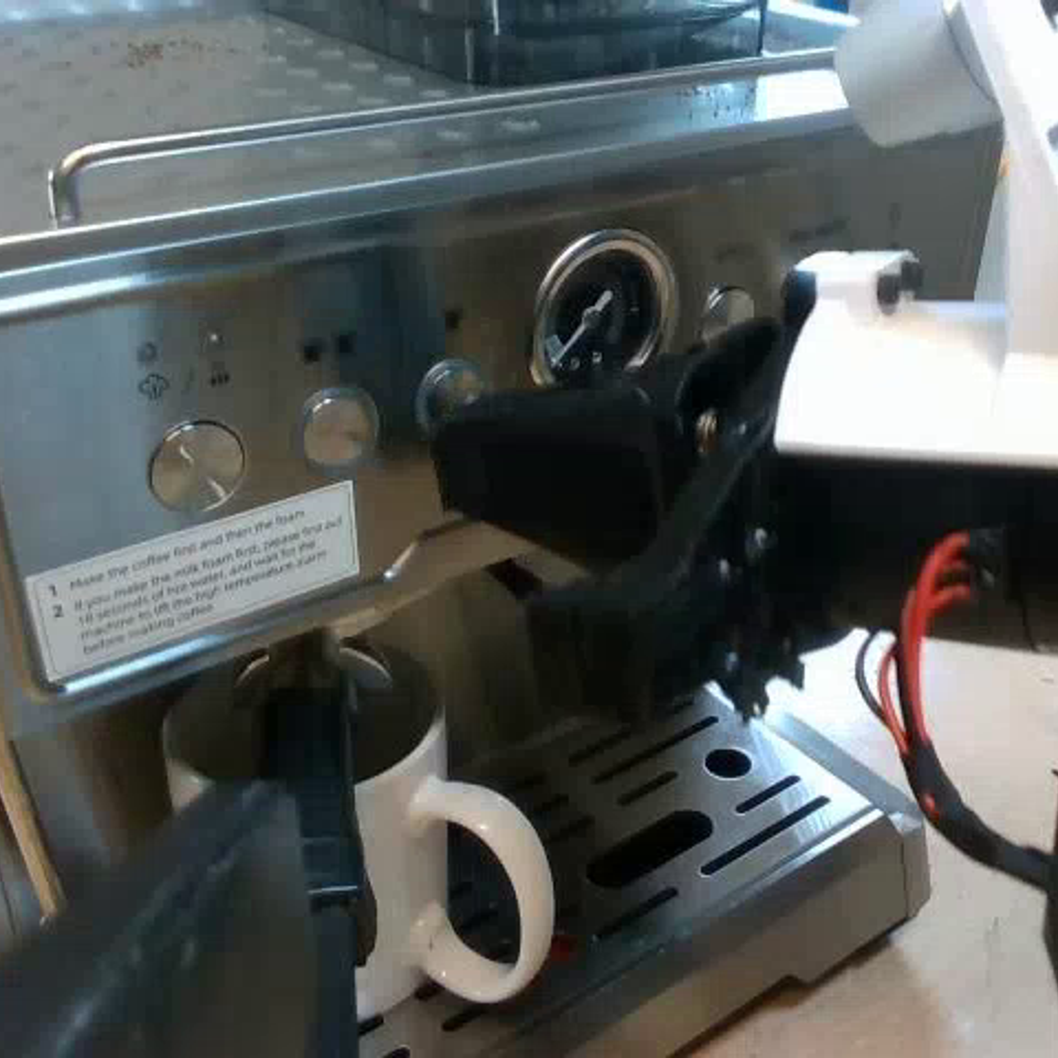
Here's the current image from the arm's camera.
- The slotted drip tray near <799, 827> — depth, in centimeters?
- 50cm.
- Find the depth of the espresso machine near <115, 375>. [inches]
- 10in.
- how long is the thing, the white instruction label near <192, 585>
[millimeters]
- Probably 68mm.
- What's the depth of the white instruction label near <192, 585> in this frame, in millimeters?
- It's about 275mm away.
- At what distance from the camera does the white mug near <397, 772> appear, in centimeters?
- The camera is 37cm from the white mug near <397, 772>.
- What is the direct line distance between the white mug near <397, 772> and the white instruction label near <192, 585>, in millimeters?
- Best guess: 115mm.
